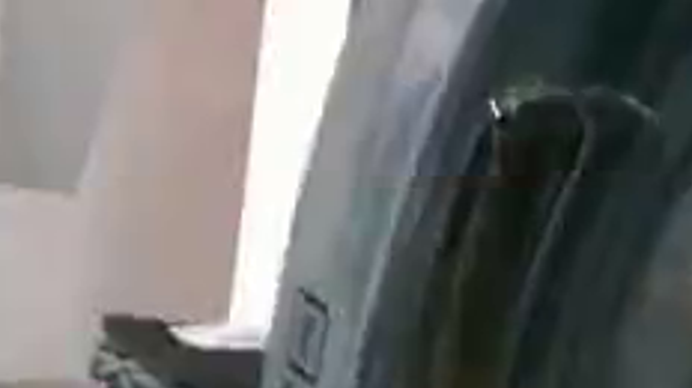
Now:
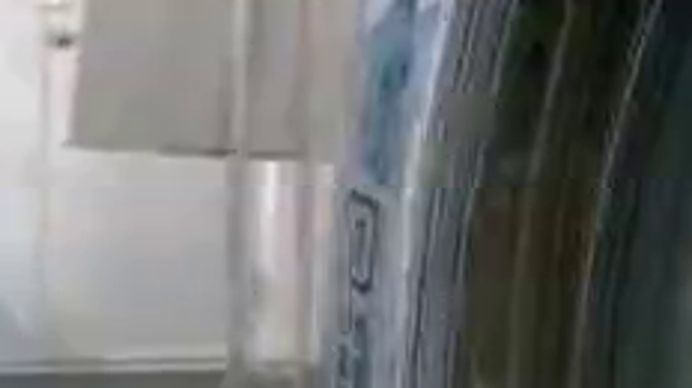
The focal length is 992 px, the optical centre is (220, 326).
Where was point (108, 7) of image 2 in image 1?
out of view
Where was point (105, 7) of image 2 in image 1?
out of view
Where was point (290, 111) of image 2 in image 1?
out of view
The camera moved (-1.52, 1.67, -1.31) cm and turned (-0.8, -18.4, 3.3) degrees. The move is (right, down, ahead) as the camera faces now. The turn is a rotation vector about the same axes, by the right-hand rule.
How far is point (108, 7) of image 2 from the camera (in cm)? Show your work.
In image 1: out of view, so can't triangulate
Depth ≈ 104.8 cm
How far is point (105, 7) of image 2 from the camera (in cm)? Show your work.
In image 1: out of view, so can't triangulate
Depth ≈ 104.8 cm
